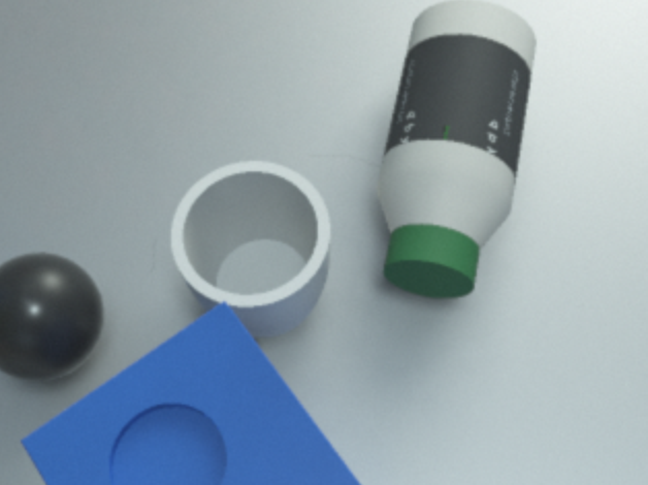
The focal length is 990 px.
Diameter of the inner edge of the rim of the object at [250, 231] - 4.3 centimeters
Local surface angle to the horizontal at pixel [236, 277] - 0 deg
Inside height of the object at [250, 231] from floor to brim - 4.3 centimeters
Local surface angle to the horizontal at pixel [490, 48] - 17 deg
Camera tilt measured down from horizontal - 66 deg
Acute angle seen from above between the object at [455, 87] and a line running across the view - 78 deg
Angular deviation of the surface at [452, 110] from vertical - 86 deg
